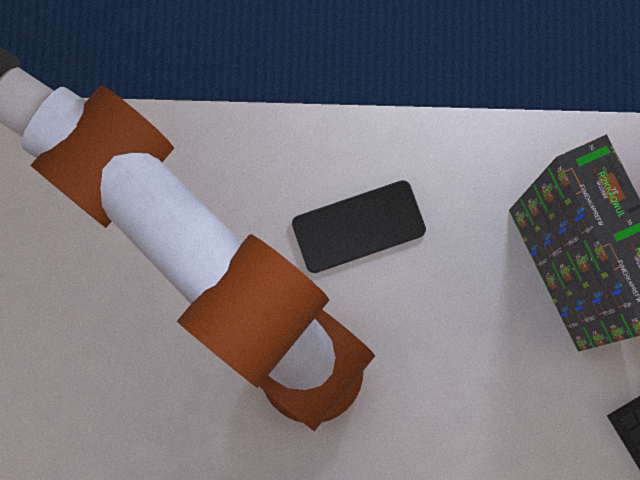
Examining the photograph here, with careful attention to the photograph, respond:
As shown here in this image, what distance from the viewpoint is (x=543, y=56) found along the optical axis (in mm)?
2191

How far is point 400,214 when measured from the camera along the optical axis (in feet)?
4.67

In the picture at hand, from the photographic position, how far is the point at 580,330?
134.5 cm

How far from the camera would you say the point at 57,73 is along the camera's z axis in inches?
86.17

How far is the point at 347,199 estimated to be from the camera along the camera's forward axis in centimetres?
142.6

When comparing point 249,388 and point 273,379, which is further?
point 249,388

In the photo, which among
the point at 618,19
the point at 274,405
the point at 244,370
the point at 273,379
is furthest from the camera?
the point at 618,19

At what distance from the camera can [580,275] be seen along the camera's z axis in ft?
4.07

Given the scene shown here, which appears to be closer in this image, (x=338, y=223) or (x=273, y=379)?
(x=273, y=379)

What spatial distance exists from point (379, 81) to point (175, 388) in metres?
0.97

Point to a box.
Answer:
(586, 242)

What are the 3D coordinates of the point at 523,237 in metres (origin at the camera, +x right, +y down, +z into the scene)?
(0.255, -0.003, 1.417)

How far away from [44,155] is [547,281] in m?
0.64

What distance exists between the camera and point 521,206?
53.53 inches

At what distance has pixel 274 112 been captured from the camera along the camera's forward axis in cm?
145.2

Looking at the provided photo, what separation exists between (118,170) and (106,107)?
0.06 meters

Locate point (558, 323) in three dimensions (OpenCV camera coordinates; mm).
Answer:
(297, 104, 1409)

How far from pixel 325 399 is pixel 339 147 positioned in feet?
1.29
